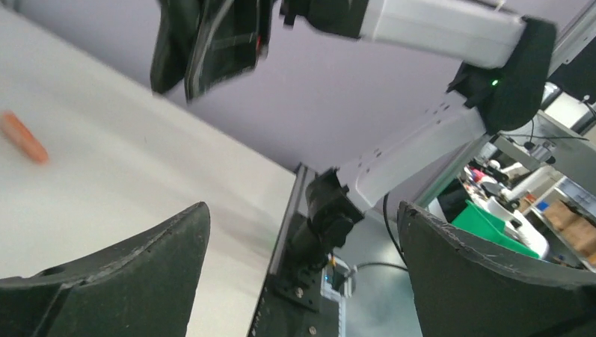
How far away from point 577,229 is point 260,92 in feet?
12.570

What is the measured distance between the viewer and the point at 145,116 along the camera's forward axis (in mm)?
621

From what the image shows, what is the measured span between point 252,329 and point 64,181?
300mm

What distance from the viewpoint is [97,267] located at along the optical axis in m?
0.078

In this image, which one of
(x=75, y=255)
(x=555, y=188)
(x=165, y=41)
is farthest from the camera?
(x=555, y=188)

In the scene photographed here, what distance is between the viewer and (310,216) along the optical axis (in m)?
0.459

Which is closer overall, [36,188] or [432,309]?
[432,309]

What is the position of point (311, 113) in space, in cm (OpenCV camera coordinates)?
(3.2, -12.6, 74.3)

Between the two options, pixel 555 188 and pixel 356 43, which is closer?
pixel 356 43

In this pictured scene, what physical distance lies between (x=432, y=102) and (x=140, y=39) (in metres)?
0.661

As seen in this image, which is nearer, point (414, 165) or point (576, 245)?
point (414, 165)

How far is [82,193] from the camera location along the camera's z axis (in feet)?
1.346

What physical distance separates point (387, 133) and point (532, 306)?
713mm

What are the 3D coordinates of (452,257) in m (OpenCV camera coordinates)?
(0.045, 0.026, 0.092)

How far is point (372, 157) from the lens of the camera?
0.443 metres

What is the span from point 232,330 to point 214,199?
22.3 cm

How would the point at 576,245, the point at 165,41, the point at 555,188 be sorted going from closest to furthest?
the point at 165,41, the point at 576,245, the point at 555,188

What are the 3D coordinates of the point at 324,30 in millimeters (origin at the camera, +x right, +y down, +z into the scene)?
(25, -130, 301)

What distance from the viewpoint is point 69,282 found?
0.065 meters

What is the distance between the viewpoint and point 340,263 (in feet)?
1.864

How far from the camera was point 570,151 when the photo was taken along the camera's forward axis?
2.539 feet

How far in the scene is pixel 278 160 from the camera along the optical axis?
0.802 metres

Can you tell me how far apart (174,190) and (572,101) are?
35.25 inches
